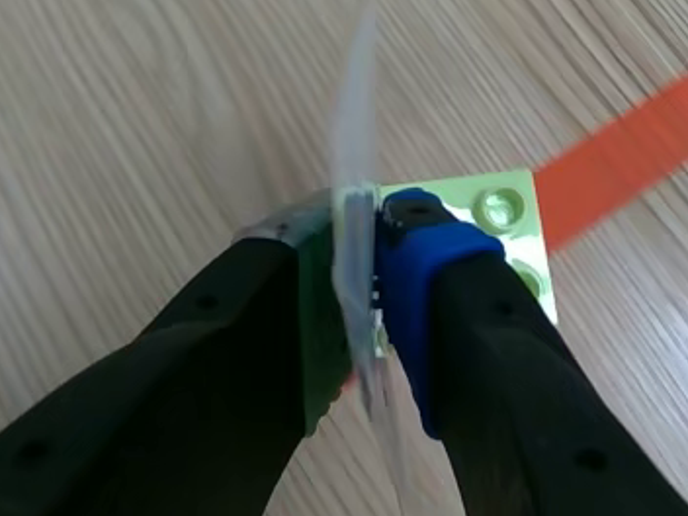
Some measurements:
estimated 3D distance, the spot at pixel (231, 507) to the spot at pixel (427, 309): 3.6 centimetres
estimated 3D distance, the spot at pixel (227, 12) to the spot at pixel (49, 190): 6.9 centimetres
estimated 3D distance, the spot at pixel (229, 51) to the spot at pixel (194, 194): 4.2 centimetres
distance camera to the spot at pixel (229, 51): 21.8 centimetres
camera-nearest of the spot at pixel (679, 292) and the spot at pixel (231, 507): the spot at pixel (231, 507)
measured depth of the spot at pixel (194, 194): 21.1 centimetres
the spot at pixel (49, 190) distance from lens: 21.7 centimetres
